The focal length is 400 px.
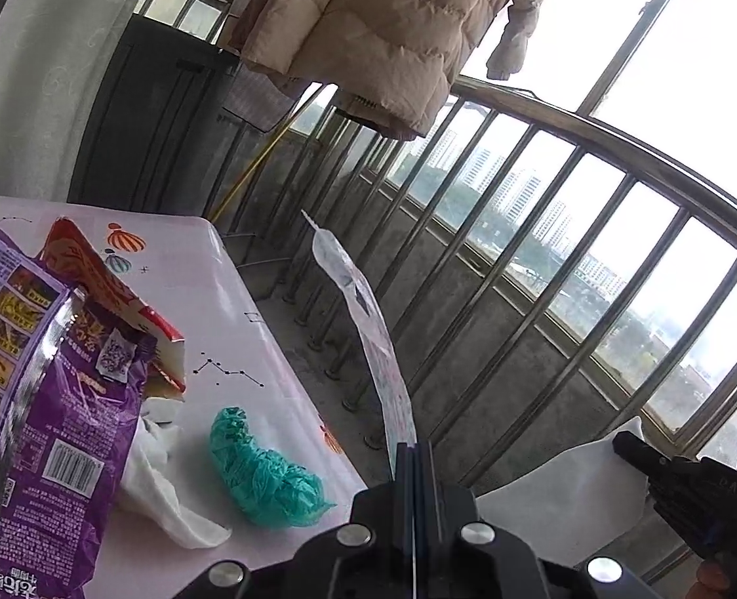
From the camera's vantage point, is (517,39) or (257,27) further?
(517,39)

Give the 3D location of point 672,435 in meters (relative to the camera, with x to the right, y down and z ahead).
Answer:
(0.632, 0.263, 0.630)

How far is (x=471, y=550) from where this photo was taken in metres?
0.07

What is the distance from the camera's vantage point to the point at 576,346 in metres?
0.77

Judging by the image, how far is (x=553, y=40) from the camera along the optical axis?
3.373 ft

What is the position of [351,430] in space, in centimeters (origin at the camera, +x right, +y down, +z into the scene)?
(-5.2, 36.4, 109.3)

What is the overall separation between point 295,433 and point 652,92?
1.22 meters

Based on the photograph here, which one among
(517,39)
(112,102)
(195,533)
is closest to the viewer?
(195,533)

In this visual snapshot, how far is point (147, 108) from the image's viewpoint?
77.1 cm

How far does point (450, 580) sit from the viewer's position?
2.44 inches

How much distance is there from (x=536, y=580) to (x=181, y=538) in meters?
0.23

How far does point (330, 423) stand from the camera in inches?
42.47

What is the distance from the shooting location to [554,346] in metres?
0.82

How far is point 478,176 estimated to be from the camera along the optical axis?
3.264ft

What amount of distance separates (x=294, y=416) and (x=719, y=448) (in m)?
0.79

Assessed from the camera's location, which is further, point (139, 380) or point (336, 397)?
point (336, 397)

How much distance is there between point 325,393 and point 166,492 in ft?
3.23

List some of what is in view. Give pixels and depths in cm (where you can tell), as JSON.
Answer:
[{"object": "clear plastic wrapper", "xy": [364, 323]}, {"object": "metal railing", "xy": [636, 284], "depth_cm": 64.1}, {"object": "white tissue", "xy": [164, 489], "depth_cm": 20.7}, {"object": "red-and-white packet", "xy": [105, 284], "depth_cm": 20.5}, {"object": "crumpled teal bag", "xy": [262, 475], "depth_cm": 25.3}, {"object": "pink table", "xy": [249, 343], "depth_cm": 44.5}]
